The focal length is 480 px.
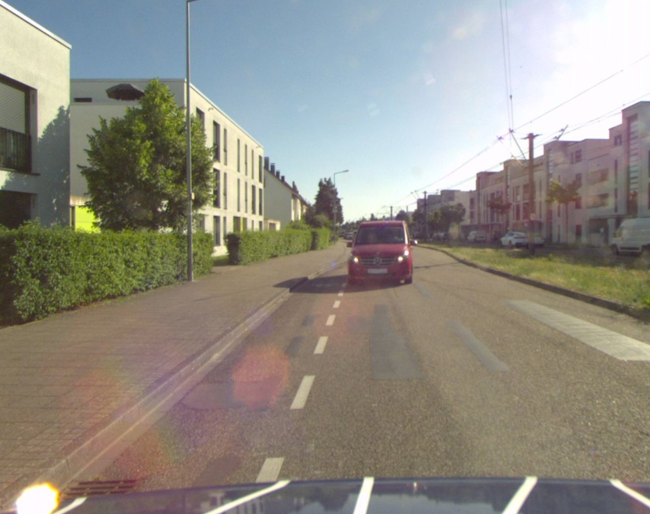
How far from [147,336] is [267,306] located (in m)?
3.44

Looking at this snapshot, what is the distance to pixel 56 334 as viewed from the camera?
7.91 m

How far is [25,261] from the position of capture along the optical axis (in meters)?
8.08

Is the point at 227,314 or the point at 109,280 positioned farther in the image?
the point at 109,280

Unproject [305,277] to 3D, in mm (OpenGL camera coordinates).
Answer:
(-584, -714, -17396)

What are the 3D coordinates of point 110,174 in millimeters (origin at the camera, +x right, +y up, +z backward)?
(-6095, 2409, -14492)

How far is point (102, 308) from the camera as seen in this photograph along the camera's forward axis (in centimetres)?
1038

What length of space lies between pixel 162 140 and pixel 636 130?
4349 cm

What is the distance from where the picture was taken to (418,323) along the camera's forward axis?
8499mm

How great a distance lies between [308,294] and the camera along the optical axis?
13.4m

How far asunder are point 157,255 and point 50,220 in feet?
13.5

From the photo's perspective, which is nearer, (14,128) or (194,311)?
(194,311)

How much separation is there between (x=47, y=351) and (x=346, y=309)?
18.3 feet

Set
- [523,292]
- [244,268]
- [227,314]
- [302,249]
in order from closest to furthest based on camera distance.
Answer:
[227,314] → [523,292] → [244,268] → [302,249]

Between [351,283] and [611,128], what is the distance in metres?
46.8

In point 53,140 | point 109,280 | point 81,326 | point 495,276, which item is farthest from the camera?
point 495,276

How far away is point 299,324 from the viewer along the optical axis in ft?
30.0

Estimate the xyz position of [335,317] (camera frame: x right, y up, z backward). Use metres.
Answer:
(0.27, -1.19, -9.73)

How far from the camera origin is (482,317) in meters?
8.71

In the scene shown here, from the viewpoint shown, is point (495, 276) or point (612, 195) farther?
point (612, 195)

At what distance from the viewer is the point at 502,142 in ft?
88.6

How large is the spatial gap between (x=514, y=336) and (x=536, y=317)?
5.46 ft

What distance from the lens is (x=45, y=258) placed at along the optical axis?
8.48m
